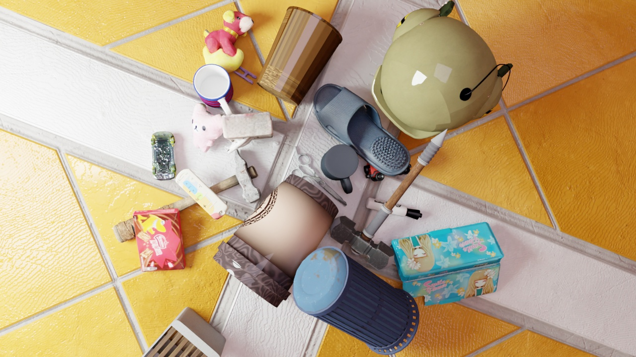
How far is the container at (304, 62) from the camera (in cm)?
96.2
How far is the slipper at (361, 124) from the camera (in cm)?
96.1
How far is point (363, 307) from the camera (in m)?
0.807
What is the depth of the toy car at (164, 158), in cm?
96.5
